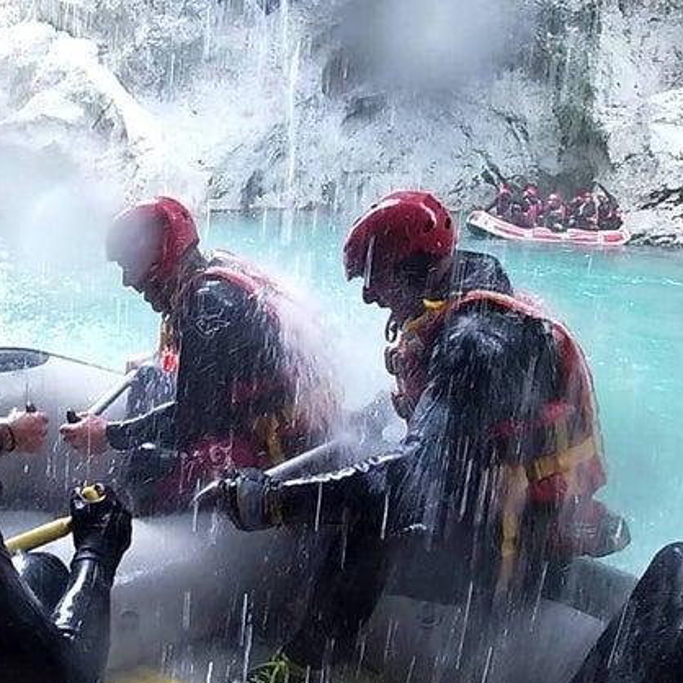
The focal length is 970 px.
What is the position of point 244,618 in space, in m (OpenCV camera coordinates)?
(-0.32, 0.90, 3.15)

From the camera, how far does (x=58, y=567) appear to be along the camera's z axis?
2055 mm

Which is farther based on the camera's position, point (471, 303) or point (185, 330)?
point (185, 330)

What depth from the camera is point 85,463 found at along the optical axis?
12.7 feet

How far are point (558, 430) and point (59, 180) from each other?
23491mm

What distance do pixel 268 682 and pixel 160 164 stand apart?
22.4m

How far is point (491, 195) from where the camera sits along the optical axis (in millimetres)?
26698

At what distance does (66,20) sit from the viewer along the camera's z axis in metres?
27.3

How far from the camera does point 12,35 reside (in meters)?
25.6

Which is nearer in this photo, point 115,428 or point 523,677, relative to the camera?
point 523,677

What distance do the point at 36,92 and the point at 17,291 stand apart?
12.2m

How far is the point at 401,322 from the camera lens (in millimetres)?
2755

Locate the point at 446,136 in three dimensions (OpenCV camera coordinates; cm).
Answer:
(288, -568, 2744)

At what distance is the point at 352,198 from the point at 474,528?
2536 cm

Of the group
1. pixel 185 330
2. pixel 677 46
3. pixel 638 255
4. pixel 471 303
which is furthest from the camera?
pixel 677 46

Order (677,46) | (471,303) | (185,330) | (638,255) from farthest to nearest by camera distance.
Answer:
(677,46) > (638,255) > (185,330) > (471,303)

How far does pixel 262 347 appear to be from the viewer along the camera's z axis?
3.13 metres

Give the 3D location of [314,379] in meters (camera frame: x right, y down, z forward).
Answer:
(-0.09, 0.13, 3.36)

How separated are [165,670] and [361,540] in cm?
76

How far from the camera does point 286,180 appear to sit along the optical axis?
27088 mm

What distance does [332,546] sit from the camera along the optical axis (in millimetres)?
2867

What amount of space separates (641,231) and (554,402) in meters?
19.8

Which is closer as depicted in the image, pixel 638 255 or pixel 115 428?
pixel 115 428
